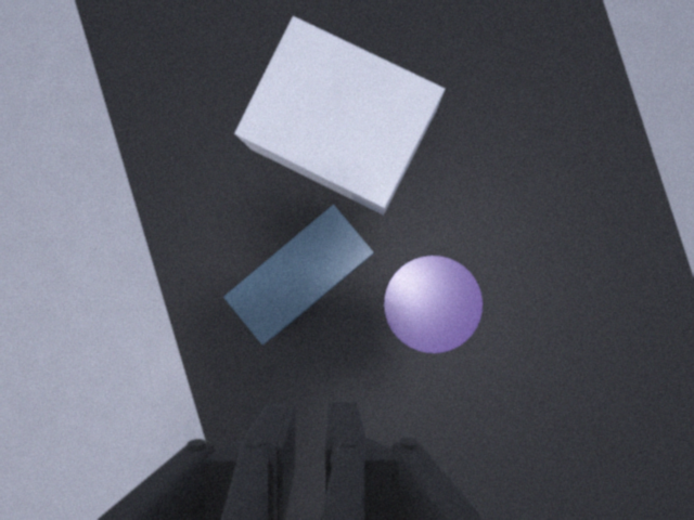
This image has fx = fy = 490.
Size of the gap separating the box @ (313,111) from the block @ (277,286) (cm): 1.7 cm
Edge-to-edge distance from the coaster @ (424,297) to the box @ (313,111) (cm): 5.6 cm
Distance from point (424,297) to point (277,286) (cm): 15.2 cm
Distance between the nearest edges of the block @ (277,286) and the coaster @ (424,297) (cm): 3.1 cm
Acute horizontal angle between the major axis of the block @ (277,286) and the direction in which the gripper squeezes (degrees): 40°
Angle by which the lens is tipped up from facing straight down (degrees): 3°
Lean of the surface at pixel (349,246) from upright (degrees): 90°
